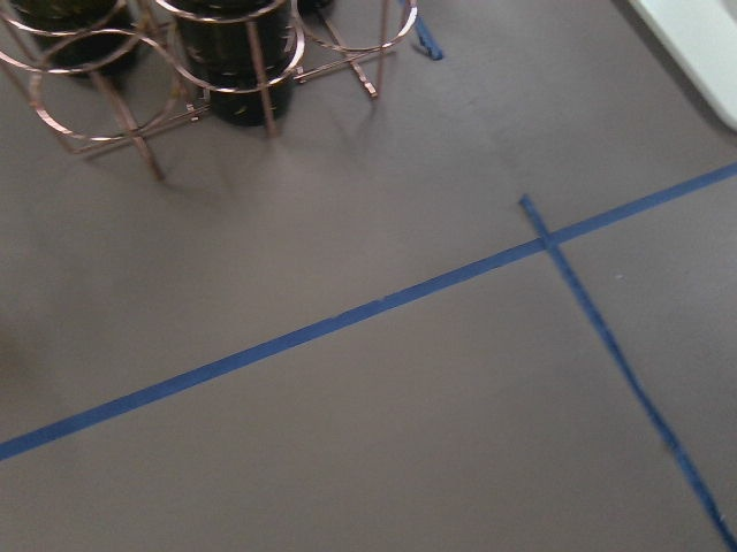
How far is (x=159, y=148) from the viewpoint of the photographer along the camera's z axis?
0.375m

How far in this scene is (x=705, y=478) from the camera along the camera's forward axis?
0.339m

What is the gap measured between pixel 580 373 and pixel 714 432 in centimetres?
9.6

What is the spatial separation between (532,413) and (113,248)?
28.9 centimetres

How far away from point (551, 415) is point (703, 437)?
10.4cm

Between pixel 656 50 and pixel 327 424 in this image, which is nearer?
pixel 327 424

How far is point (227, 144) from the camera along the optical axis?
0.383m

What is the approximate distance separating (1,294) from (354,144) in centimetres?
25.0

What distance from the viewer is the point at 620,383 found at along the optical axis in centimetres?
35.5

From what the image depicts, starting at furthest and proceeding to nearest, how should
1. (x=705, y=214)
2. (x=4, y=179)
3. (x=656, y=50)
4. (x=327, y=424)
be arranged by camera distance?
1. (x=656, y=50)
2. (x=705, y=214)
3. (x=4, y=179)
4. (x=327, y=424)

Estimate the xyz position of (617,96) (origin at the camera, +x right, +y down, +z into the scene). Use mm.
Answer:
(208, -153, 447)

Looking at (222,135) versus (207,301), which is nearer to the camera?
(207,301)

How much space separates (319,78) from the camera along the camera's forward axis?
0.414 meters

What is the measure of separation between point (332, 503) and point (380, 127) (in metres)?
0.265

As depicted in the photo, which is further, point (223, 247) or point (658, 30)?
point (658, 30)

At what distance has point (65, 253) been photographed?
34.0 centimetres

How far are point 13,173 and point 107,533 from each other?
0.238m

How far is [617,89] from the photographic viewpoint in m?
0.450

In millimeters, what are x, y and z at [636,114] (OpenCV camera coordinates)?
(221, -136, 442)

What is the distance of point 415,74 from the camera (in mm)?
428

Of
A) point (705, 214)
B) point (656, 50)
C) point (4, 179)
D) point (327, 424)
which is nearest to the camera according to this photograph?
point (327, 424)

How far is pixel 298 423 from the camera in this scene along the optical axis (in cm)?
32.1

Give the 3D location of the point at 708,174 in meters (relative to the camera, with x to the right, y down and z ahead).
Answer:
(0.273, -0.084, 0.429)
